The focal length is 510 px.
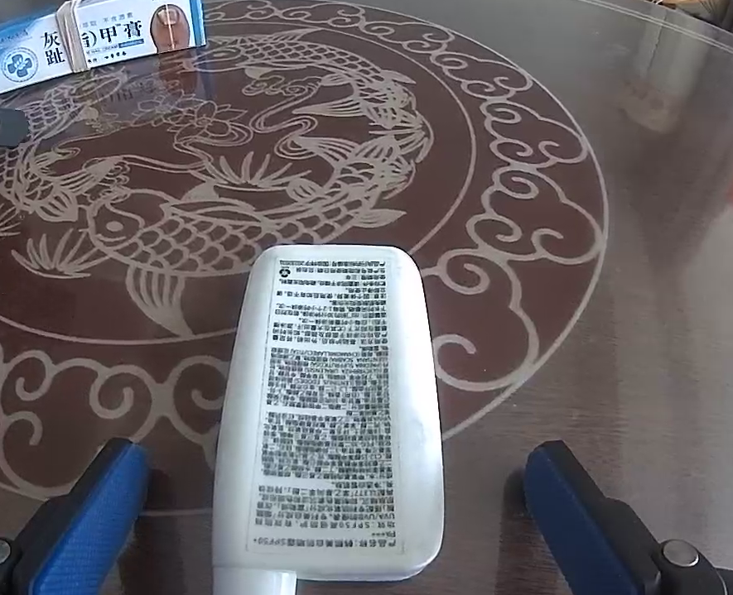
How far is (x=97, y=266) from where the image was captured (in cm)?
15.5

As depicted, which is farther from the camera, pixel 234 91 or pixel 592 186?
pixel 234 91

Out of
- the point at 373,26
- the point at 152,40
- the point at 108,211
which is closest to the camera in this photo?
the point at 108,211

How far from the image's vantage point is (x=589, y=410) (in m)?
0.130

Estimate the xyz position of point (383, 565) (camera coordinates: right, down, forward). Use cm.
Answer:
(0.4, 5.1, 8.9)

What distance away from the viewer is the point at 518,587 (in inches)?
3.96

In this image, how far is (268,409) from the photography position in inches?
4.22

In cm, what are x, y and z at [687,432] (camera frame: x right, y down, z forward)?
(9.5, 3.9, 12.5)

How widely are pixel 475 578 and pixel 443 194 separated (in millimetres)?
128

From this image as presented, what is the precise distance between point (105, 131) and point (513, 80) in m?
0.205

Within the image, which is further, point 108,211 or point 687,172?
point 687,172

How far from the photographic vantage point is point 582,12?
335mm

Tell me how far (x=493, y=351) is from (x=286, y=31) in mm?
233

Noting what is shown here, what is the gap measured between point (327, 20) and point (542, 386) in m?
0.257

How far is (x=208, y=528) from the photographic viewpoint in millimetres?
107

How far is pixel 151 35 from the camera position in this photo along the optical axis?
242mm

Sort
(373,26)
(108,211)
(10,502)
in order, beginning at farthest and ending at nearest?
1. (373,26)
2. (108,211)
3. (10,502)

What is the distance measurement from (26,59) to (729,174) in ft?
1.276

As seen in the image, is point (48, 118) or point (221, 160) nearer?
point (221, 160)

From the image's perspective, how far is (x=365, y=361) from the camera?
0.117 meters

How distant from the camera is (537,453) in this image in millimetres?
108

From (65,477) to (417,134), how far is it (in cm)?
17.9

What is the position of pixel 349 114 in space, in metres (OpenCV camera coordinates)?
(-0.007, -0.079, 0.212)
